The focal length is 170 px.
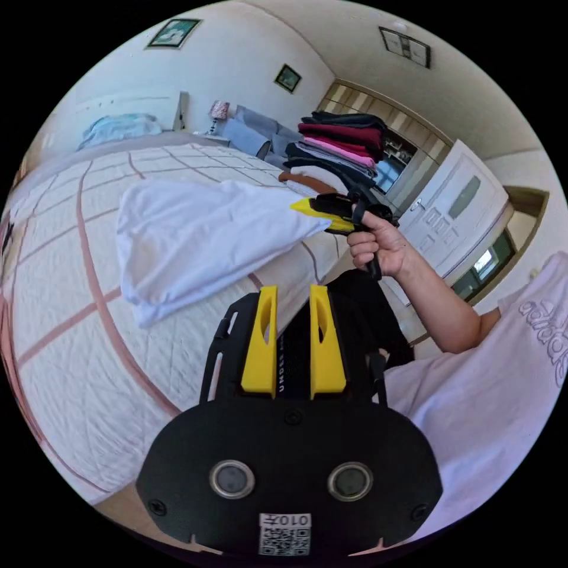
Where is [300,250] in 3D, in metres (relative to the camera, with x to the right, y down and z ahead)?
(0.032, -0.081, 0.339)

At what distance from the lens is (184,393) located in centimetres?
13.6

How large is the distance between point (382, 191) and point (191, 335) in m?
4.429

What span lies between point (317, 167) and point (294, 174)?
0.116 metres

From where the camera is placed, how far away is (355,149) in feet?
1.599

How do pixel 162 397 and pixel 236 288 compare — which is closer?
pixel 162 397

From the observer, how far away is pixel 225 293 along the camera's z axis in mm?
196

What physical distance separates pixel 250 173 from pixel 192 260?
57.5 cm

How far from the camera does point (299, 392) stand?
10.72 inches

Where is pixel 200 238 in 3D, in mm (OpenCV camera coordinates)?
(-119, -71, 209)

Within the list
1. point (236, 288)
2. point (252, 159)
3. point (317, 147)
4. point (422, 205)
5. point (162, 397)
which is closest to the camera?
point (162, 397)

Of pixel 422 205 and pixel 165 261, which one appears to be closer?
pixel 165 261

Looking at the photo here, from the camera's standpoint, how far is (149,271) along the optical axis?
0.498 ft

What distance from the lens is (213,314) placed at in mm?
176

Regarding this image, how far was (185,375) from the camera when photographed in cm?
14.0

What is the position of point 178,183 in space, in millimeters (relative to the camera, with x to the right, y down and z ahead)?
(-241, -239, 282)

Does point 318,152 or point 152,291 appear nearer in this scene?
point 152,291

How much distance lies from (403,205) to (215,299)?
13.685 ft

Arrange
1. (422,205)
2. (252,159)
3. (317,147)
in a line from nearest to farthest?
1. (317,147)
2. (252,159)
3. (422,205)

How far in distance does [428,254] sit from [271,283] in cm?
244.0

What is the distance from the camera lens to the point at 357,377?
0.205 feet

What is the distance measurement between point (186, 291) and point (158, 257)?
6.1 centimetres

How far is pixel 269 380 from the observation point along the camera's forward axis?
6.4 centimetres
